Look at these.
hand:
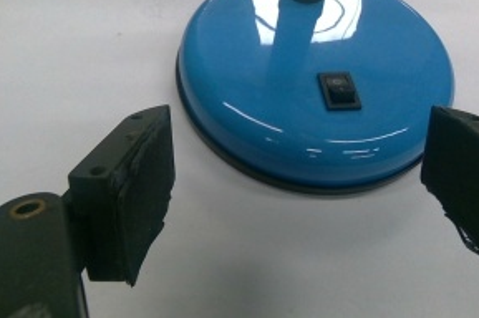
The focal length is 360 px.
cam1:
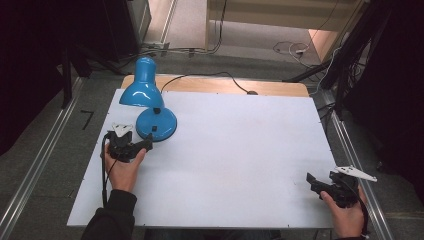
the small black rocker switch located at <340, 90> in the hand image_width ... 0.5 in.
